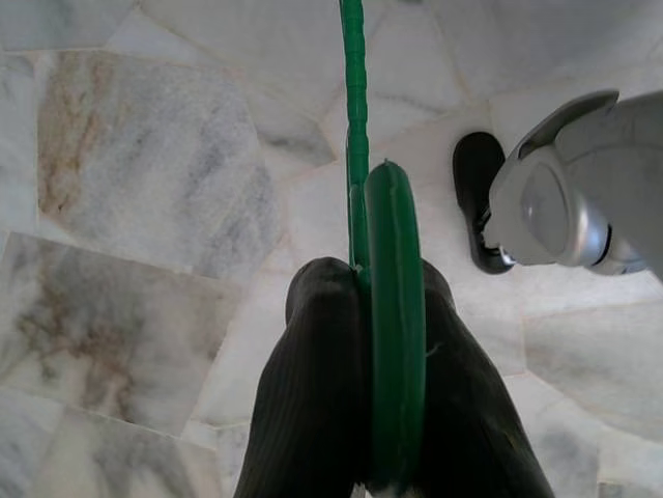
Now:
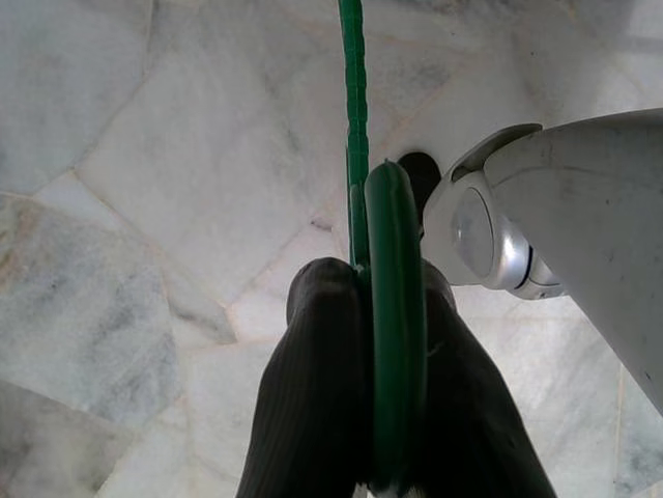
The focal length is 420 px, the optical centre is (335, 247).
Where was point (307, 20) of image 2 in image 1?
out of view
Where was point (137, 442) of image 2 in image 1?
[245, 297]
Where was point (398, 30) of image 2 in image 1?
out of view
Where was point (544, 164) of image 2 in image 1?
moved
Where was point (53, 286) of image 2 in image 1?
[138, 142]
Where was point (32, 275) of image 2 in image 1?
[116, 134]
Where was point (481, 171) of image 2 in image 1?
moved
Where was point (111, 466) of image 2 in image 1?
[223, 328]
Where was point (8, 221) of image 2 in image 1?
[85, 80]
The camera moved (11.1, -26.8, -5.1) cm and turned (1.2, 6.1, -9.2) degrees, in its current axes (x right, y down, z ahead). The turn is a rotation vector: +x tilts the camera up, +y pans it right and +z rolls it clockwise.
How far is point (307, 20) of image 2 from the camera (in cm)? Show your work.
Match in image 1: out of view, so can't triangulate
Depth ≈ 55.9 cm
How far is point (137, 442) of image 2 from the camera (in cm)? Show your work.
Match in image 1: (245, 297)
Lens distortion: small
Without the rotation = (245, 297) rotated by (-1.2, -6.1, 9.2) degrees = (189, 288)
Shift in y = 288 - 442 = -154 px
Pixels from centre = 288 - 247 = 41 px
Depth = (focal length · move down - pixels from centre · move ahead) / shift = (420 · (-26.8) - 41 · (-5.1)) / (-154) = (-11256 - (-209.1)) / (-154) = -11046.9 / (-154) = 71.7 cm
